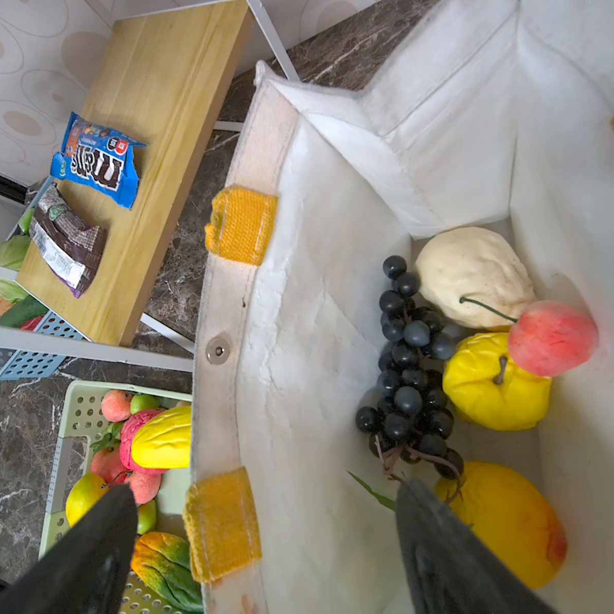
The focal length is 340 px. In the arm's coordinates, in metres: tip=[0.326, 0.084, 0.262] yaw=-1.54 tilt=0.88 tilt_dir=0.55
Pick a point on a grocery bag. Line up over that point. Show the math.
Grocery bag: at (474, 137)
Where the gripper would land: (390, 441)
Error right in the picture: about 0.072 m
Error up in the picture: about 0.161 m
Picture right, in the arm's axes = (cos(yaw), sin(yaw)) = (cos(-1.54), sin(-1.54)) = (0.031, -1.000)
Picture up, in the arm's axes = (-sin(yaw), cos(yaw)) = (1.000, 0.031)
Move = error right * picture right + error up * picture up = 0.072 * (0.031, -1.000) + 0.161 * (1.000, 0.031) = (0.163, -0.067) m
Target = tip + move = (0.326, 0.084) + (0.163, -0.067) = (0.489, 0.017) m
Distance to move = sqrt(0.163^2 + (-0.067)^2) = 0.176 m
Lined up to begin with (within 0.02 m)? 0.176 >= 0.02, so no
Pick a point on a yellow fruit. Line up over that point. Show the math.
Yellow fruit: at (501, 506)
Where the gripper would land: (390, 441)
Error right in the picture: about 0.060 m
Error up in the picture: about -0.033 m
Picture right, in the arm's axes = (cos(yaw), sin(yaw)) = (cos(-1.54), sin(-1.54)) = (0.031, -1.000)
Picture up, in the arm's axes = (-sin(yaw), cos(yaw)) = (1.000, 0.031)
Move = error right * picture right + error up * picture up = 0.060 * (0.031, -1.000) + (-0.033) * (1.000, 0.031) = (-0.031, -0.061) m
Target = tip + move = (0.326, 0.084) + (-0.031, -0.061) = (0.295, 0.023) m
Distance to move = sqrt((-0.031)^2 + (-0.061)^2) = 0.068 m
Lined up to begin with (within 0.02 m)? 0.068 >= 0.02, so no
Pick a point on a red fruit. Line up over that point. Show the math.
Red fruit: at (552, 335)
Where the gripper would land: (390, 441)
Error right in the picture: about 0.095 m
Error up in the picture: about 0.057 m
Picture right, in the arm's axes = (cos(yaw), sin(yaw)) = (cos(-1.54), sin(-1.54)) = (0.031, -1.000)
Picture up, in the arm's axes = (-sin(yaw), cos(yaw)) = (1.000, 0.031)
Move = error right * picture right + error up * picture up = 0.095 * (0.031, -1.000) + 0.057 * (1.000, 0.031) = (0.060, -0.093) m
Target = tip + move = (0.326, 0.084) + (0.060, -0.093) = (0.386, -0.009) m
Distance to move = sqrt(0.060^2 + (-0.093)^2) = 0.111 m
Lined up to begin with (within 0.02 m)? 0.111 >= 0.02, so no
